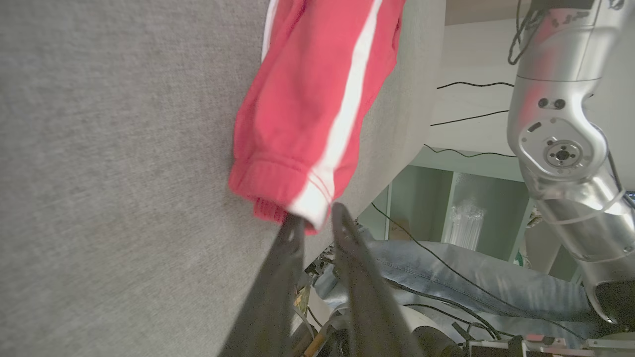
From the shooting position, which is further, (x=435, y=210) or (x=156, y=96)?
(x=435, y=210)

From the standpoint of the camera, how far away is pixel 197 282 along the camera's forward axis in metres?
0.15

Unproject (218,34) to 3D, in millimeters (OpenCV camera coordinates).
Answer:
(-52, -81, 124)

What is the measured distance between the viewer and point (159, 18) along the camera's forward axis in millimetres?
101

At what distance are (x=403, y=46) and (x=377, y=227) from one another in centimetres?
91.1

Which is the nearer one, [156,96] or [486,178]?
[156,96]

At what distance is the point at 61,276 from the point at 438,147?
1.07 meters

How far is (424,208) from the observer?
3.869ft

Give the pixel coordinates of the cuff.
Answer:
(310, 206)

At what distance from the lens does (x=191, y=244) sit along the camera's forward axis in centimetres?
14.2

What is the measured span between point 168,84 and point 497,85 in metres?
1.09

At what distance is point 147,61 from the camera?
102 mm

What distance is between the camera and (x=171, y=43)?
107 millimetres

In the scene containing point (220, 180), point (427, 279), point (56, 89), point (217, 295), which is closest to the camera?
point (56, 89)

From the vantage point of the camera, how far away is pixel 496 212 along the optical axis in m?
0.94

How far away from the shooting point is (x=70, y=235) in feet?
0.31

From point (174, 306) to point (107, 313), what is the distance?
0.04 m

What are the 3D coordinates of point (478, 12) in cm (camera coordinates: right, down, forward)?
(53.0, -57.9, 76.1)
